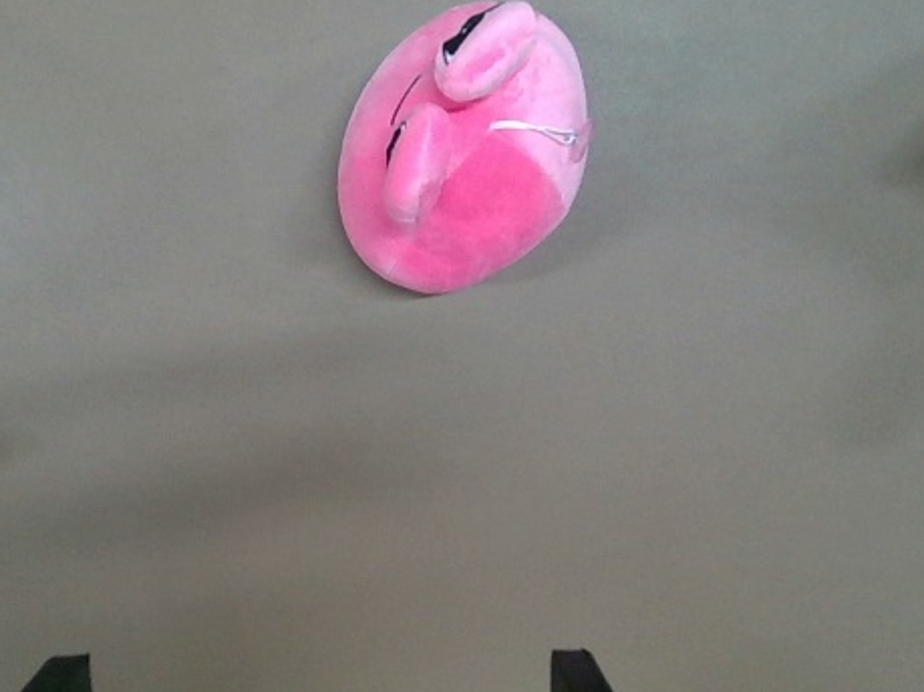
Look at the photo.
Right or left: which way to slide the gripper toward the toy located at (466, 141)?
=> Right.
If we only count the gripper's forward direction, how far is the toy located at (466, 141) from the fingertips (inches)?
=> 11.5 inches.
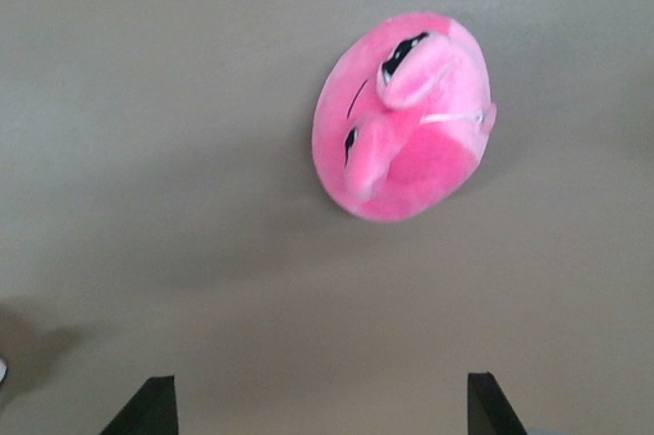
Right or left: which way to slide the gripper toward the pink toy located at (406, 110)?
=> Right.
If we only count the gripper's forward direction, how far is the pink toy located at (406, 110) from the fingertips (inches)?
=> 8.3 inches.
